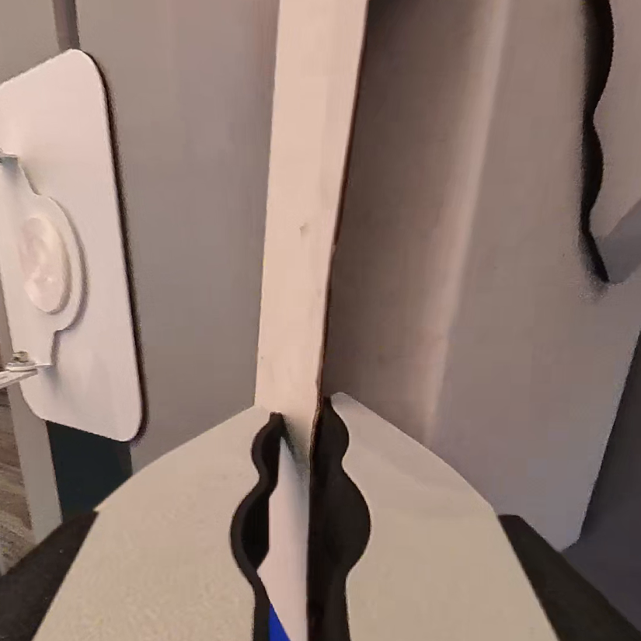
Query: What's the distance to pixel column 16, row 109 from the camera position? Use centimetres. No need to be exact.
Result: 43 centimetres
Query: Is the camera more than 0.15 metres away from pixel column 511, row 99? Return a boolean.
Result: False
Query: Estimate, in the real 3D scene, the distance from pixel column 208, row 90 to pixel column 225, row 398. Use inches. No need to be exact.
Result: 6 inches
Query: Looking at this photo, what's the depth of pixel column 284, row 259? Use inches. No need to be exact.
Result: 5 inches
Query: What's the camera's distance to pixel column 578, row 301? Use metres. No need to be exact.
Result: 0.16 metres
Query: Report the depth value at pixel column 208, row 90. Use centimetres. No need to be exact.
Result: 32 centimetres
